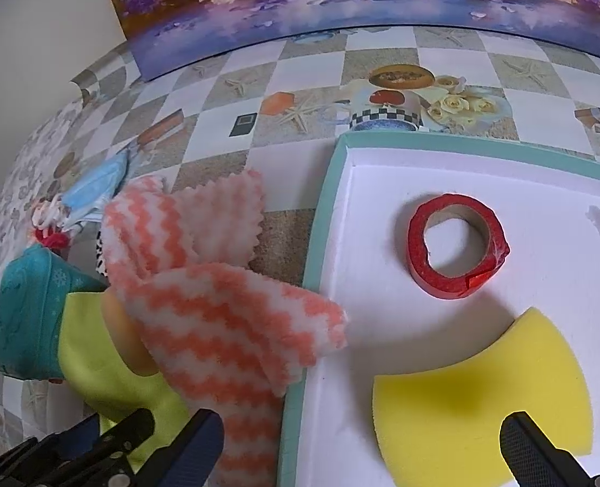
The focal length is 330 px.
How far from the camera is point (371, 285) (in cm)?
17.5

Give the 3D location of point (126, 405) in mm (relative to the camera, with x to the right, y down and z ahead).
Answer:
(-113, 92, 169)

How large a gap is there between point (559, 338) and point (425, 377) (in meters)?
0.065

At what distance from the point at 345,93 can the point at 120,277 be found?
0.697 feet

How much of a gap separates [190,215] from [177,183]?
0.077 m

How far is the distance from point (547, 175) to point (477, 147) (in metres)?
0.052

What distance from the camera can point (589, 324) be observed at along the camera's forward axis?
12.9 centimetres

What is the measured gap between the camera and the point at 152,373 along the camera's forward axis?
0.514 ft

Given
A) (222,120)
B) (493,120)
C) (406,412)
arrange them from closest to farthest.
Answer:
1. (406,412)
2. (493,120)
3. (222,120)

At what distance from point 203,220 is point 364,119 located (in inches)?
5.30

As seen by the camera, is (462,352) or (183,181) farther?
(183,181)

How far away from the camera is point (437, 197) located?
0.615ft

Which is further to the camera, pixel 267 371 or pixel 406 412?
pixel 267 371

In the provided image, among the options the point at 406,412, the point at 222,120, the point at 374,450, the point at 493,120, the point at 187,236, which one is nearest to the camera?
the point at 406,412

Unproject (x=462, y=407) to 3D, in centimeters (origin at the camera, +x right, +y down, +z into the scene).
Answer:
(6.5, 6.5, 11.0)

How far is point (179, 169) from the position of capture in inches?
10.70

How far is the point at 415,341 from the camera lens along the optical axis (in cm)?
15.6

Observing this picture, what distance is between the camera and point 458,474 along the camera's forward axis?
0.321 feet

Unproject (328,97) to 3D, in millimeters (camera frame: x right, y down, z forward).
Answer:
(19, -121, 256)

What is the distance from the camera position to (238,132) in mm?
268

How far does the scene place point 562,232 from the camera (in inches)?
6.12

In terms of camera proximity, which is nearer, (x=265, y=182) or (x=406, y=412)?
(x=406, y=412)
